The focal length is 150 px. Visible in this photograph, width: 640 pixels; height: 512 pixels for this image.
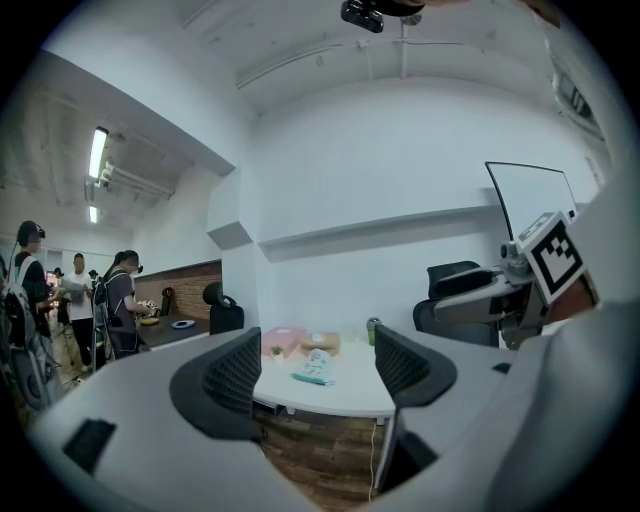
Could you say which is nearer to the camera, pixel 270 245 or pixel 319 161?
pixel 319 161

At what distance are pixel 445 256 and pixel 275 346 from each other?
3.862ft

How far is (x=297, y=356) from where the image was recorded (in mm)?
705

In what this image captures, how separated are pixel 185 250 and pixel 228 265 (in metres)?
1.025

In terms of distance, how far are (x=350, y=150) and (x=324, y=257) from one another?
814 mm

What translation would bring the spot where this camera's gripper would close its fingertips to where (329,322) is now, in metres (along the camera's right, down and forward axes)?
(0.067, 0.447, 0.935)

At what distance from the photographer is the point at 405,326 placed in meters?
0.878

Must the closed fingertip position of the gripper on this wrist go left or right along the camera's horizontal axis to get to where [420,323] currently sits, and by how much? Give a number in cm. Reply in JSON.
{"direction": "right", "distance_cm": 45.5}

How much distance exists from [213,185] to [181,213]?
119.3 centimetres

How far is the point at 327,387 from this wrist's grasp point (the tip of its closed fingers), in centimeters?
54.9

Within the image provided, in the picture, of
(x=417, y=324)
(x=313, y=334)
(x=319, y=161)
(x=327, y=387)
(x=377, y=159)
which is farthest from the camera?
(x=319, y=161)

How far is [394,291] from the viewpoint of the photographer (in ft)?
3.051

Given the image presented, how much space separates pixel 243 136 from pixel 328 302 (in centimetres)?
169.3

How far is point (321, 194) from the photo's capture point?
0.986 m

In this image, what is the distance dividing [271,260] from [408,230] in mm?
1086

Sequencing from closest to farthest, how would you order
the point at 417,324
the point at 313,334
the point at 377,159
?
the point at 417,324 → the point at 313,334 → the point at 377,159

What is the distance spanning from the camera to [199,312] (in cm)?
159.2

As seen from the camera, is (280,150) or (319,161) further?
(280,150)

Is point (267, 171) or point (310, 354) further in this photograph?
point (267, 171)

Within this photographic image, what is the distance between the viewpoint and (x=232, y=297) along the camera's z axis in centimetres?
113.5

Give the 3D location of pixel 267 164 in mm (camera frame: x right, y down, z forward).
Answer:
(-455, -792, 1175)

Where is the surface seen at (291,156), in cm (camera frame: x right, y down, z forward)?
(-22.8, -80.8, 110.5)

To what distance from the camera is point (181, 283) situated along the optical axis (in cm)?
177.9

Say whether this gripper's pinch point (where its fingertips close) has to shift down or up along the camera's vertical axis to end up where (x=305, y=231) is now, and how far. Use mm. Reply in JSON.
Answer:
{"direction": "up", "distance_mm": 206}

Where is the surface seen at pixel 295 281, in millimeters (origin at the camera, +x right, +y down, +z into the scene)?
(-186, 214, 1161)

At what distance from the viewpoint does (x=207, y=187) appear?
60.08 inches

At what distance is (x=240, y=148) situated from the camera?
1.114m
